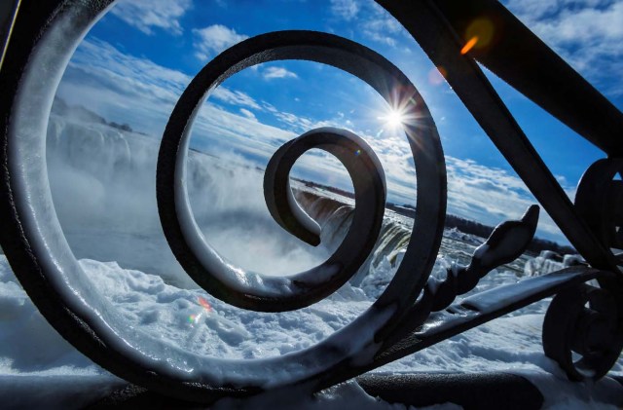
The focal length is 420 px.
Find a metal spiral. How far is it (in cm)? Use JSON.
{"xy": [279, 177], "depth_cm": 25.5}
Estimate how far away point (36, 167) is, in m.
0.179
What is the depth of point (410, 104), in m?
0.240
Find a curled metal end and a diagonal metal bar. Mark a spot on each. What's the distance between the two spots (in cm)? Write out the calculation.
Curled metal end: pixel (349, 160), depth ~ 25.9 cm
Diagonal metal bar: pixel (482, 310), depth ~ 29.5 cm
Difference across the image ~ 14.1 cm
Depth difference = 29.5 - 25.9 = 3.6 cm
Total distance = sqrt(difference across the image**2 + depth difference**2) = sqrt(14.1**2 + 3.6**2) = 14.6 cm
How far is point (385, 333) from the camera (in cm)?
24.7
